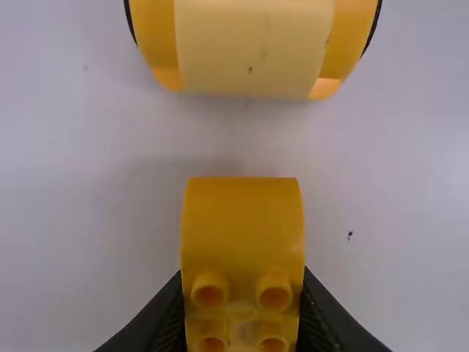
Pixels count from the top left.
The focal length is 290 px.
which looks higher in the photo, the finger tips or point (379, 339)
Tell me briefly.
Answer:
The finger tips are higher in the photo.
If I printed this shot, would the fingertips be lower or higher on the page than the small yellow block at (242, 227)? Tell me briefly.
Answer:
The fingertips are lower in the shot.
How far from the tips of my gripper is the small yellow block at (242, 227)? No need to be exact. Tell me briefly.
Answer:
The distance from the fingertips to the small yellow block at (242, 227) is 3 cm.
